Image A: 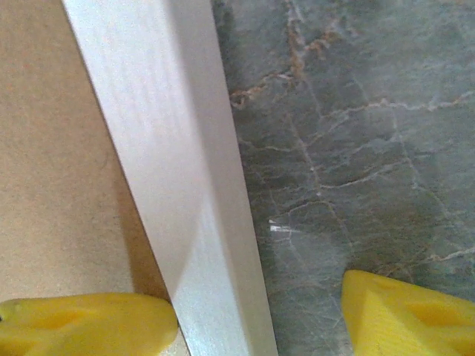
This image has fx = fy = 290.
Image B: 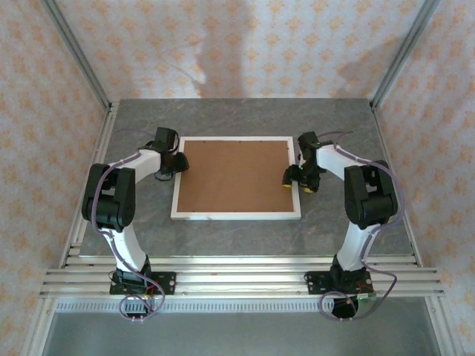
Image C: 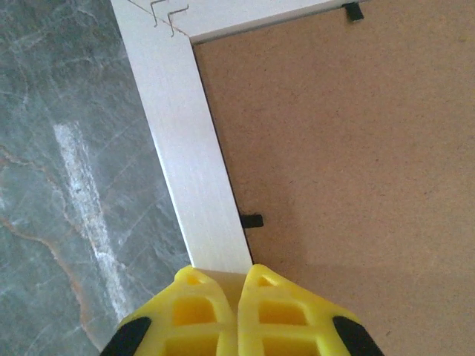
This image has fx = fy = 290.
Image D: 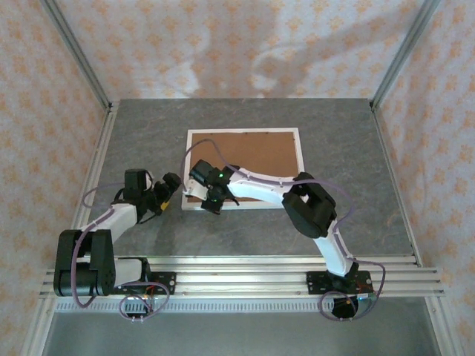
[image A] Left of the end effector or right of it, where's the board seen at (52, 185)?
left
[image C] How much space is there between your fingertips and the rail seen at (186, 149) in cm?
4.7
